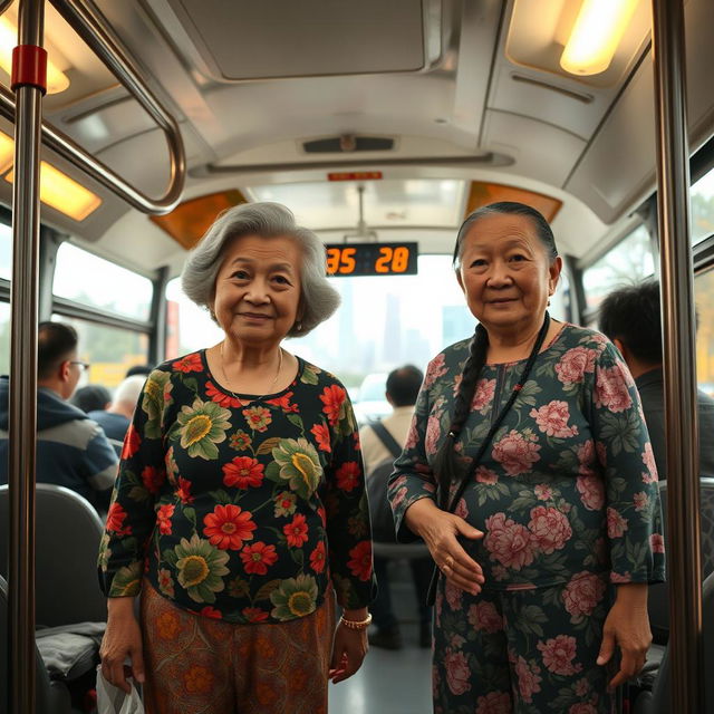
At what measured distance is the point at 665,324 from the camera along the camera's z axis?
931mm

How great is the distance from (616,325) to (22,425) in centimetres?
160

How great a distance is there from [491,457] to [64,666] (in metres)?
1.05

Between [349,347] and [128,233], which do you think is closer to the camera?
[128,233]

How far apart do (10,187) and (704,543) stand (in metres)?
2.97

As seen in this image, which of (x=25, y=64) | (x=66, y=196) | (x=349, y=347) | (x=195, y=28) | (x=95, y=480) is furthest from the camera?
(x=349, y=347)

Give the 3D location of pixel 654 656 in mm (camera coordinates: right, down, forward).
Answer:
(669, 674, 1590)

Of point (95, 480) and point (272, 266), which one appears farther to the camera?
point (95, 480)

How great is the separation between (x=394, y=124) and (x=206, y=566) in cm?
365

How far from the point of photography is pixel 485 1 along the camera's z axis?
2.95m

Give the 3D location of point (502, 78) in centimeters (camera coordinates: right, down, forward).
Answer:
(74, -141, 359)

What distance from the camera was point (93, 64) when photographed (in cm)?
317

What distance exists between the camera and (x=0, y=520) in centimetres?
177

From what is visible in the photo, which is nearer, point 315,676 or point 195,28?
point 315,676

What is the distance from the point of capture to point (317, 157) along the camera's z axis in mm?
4801

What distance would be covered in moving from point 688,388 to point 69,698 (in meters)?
1.42

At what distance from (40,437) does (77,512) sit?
67 cm

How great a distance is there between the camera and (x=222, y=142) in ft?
14.5

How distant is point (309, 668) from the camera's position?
1.27 metres

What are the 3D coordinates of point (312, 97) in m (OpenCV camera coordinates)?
(-0.24, -1.44, 3.91)

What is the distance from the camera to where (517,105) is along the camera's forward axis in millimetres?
3852

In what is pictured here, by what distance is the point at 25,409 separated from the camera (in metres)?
1.03

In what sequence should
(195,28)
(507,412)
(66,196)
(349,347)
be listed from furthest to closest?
1. (349,347)
2. (66,196)
3. (195,28)
4. (507,412)
